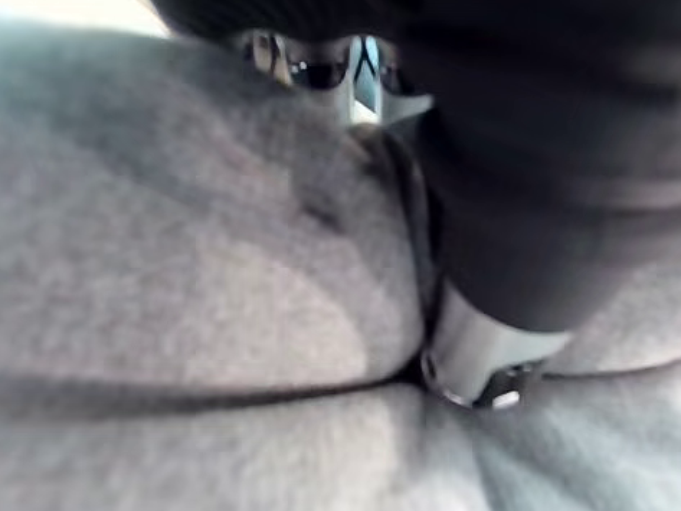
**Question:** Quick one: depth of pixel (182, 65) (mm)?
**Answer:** 69 mm

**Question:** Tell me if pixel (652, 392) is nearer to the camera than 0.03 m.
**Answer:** No

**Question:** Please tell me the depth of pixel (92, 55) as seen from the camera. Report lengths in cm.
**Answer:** 6.6 cm

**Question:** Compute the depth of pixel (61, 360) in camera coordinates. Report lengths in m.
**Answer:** 0.061 m

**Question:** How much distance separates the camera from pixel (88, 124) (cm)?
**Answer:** 6.5 cm

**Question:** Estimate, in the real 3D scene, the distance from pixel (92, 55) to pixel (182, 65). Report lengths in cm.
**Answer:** 1.1 cm

